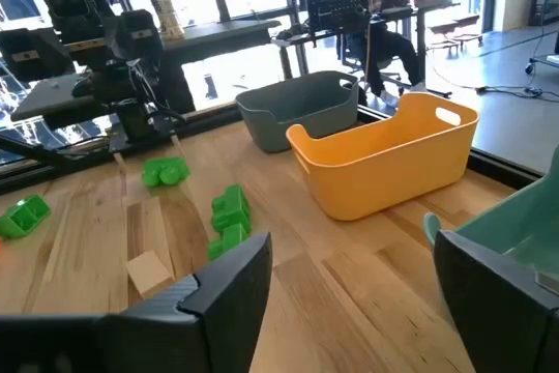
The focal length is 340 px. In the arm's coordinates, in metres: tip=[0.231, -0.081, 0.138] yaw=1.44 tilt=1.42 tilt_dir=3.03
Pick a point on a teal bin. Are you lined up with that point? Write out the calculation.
Teal bin: at (557, 289)
Spot straight below the gripper: below the picture
Error right in the picture ~ 0.038 m
Error up in the picture ~ -0.038 m, ignoring height (the point only appears above the landing spot because of the viewpoint)
Picture right, in the arm's axes = (cos(yaw), sin(yaw)) = (cos(1.44), sin(1.44)) = (0.130, 0.991)
Picture up, in the arm's axes = (-sin(yaw), cos(yaw)) = (-0.991, 0.130)
Move = error right * picture right + error up * picture up = 0.038 * (0.130, 0.991) + (-0.038) * (-0.991, 0.130) = (0.043, 0.033) m
Goal = tip + move = (0.231, -0.081) + (0.043, 0.033) = (0.274, -0.048) m
Length of the move = sqrt(0.043**2 + 0.033**2) = 0.054 m
Lined up (within 0.02 m)? 0.054 >= 0.02, so no
